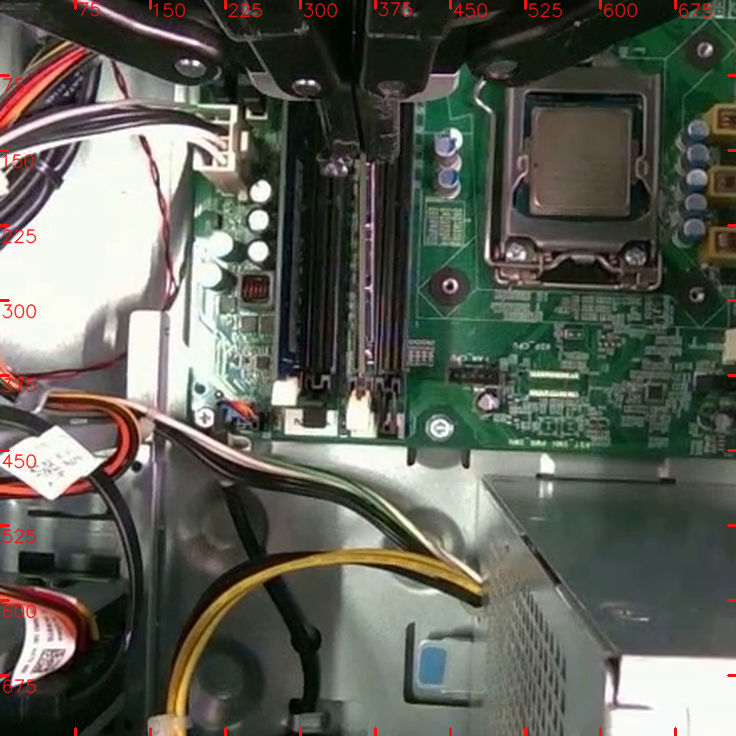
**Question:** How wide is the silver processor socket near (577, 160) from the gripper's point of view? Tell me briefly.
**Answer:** Around 3.1 centimetres, I'd say.

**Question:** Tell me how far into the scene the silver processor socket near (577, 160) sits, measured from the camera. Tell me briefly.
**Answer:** Roughly 19.8 centimetres from the viewpoint.

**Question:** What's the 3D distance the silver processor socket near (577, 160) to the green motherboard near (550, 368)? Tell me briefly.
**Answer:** Estimated: 6.3 centimetres.

